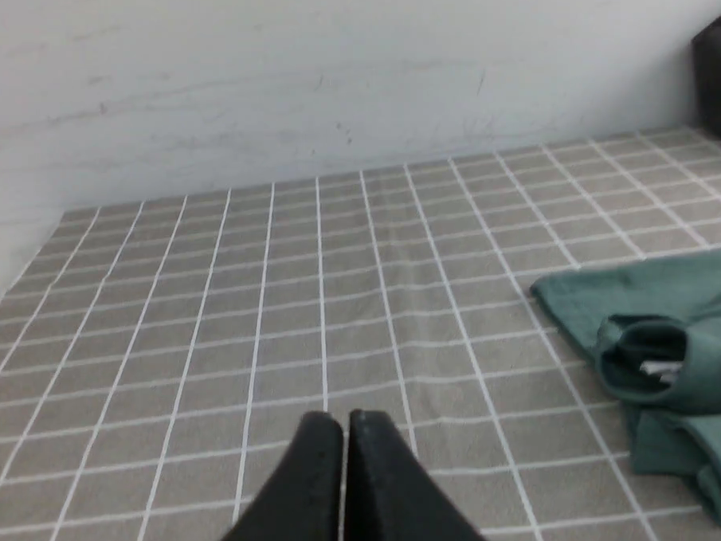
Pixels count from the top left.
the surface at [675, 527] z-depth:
0.32 metres.
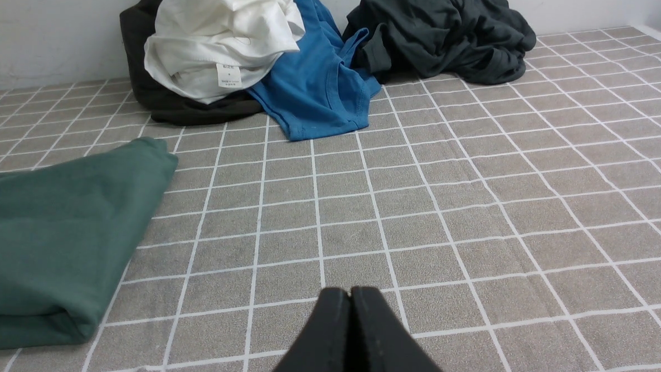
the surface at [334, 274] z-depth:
0.36 metres.
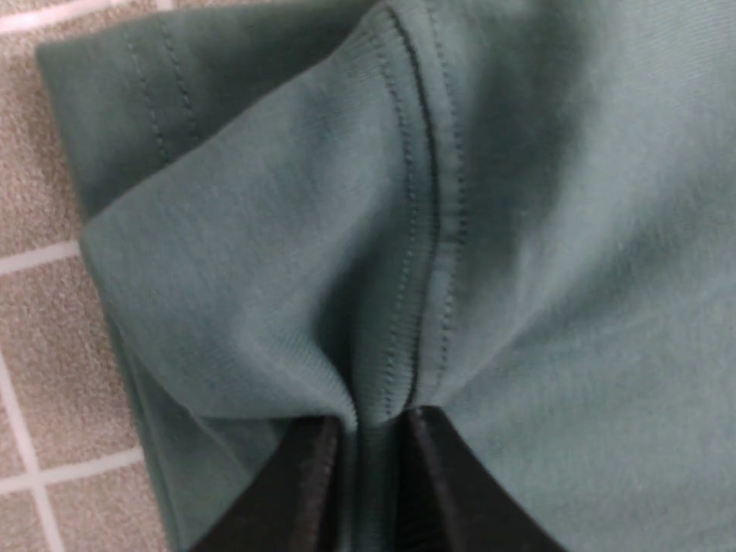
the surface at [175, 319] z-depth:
0.11 metres.
